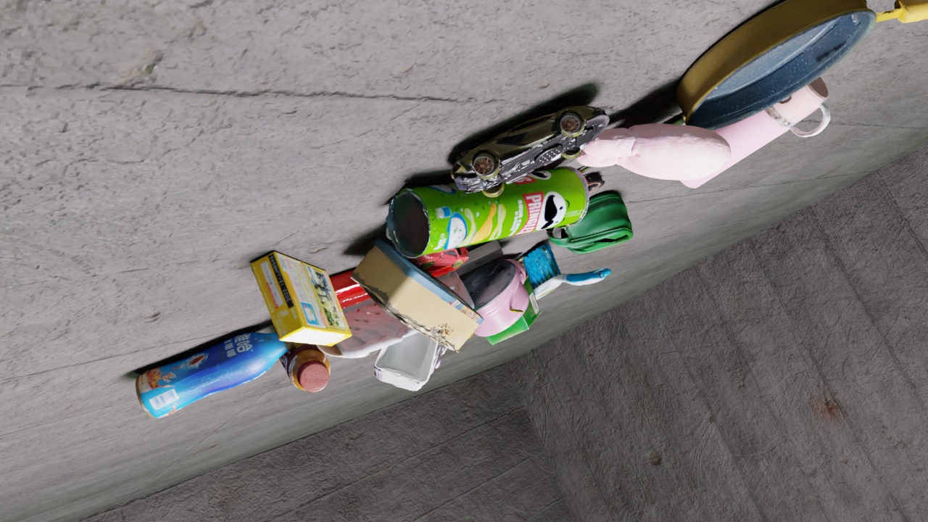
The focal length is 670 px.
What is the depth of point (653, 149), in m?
0.706
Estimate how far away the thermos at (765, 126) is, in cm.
85.0
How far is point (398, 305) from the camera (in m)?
0.837
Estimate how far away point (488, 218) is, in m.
0.683
